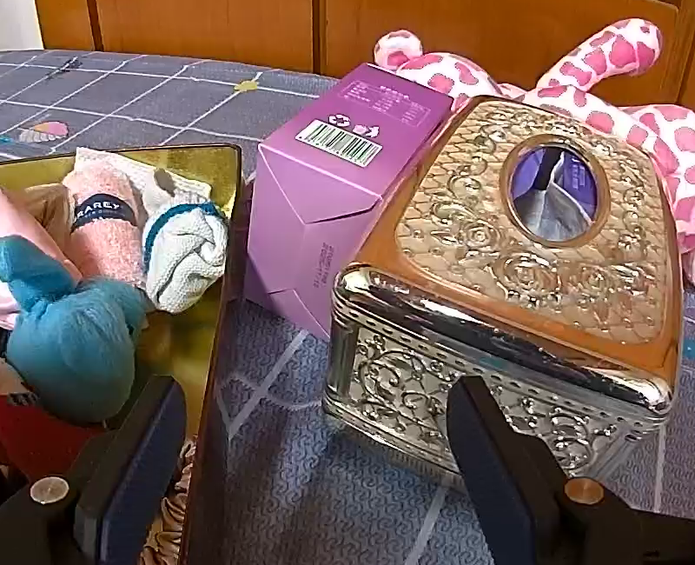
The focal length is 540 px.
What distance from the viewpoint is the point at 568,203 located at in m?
0.199

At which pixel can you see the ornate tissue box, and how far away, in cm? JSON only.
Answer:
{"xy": [519, 278], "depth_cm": 16.1}

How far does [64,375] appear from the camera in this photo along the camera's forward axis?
185mm

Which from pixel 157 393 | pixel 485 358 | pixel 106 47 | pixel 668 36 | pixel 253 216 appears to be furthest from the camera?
pixel 106 47

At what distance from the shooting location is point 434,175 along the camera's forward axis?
19.8cm

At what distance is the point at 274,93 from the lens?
51.1 cm

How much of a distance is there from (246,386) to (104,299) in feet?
0.265

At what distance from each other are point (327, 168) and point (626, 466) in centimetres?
19.9

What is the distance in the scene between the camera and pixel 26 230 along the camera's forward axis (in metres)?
0.199

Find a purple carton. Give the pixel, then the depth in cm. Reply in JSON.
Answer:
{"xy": [327, 200], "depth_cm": 22.1}

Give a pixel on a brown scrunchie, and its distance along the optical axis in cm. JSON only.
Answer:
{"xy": [162, 548], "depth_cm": 17.3}

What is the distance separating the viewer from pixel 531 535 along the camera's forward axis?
70 mm

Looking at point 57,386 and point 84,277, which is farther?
point 84,277

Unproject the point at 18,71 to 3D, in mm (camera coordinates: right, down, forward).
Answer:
(-477, -300, 625)

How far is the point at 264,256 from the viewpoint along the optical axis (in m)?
0.258

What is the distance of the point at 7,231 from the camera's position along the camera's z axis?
195 mm

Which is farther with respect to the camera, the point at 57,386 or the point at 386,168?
the point at 386,168

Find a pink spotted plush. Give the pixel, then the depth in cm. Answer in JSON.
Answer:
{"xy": [632, 113], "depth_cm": 27.2}

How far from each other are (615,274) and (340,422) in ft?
0.392

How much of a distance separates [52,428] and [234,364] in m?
0.100

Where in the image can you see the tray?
[206,330]

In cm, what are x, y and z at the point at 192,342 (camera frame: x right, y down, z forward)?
(-8.0, 3.2, 26.7)
